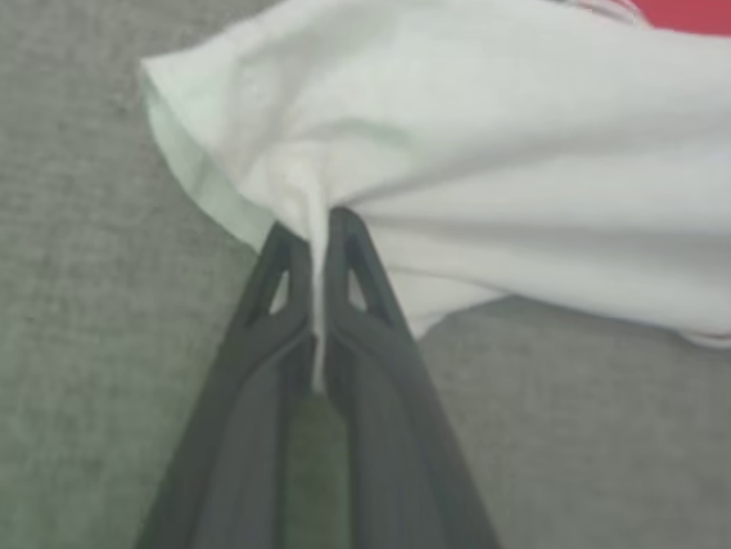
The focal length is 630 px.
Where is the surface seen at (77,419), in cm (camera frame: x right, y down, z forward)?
(-4.3, 2.1, 9.5)

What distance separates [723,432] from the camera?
127mm

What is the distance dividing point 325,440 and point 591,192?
59mm

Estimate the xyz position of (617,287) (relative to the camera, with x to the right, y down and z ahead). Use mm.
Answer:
(45, 2, 117)

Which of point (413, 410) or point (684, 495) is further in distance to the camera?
point (684, 495)

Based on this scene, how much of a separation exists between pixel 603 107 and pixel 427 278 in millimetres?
41

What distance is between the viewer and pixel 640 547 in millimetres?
116

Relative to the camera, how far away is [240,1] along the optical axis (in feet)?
0.421

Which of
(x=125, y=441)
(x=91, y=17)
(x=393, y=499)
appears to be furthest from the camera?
(x=91, y=17)

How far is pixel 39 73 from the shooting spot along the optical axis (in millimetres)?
109

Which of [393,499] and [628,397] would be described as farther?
[628,397]

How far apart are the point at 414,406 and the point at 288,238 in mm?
34

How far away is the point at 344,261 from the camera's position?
0.295 feet

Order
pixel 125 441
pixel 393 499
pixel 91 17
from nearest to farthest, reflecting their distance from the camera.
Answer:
1. pixel 393 499
2. pixel 125 441
3. pixel 91 17

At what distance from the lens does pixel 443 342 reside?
0.116 metres

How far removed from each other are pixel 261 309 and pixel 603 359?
0.073 m

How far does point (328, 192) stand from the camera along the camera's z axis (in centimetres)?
9.9

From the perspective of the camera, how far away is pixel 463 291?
0.376 ft

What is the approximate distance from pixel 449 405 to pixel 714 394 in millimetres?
57

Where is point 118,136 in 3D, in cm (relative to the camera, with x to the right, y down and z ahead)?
(-4.5, -2.5, 11.0)

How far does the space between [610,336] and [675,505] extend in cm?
3.1

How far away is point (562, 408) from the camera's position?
0.119m
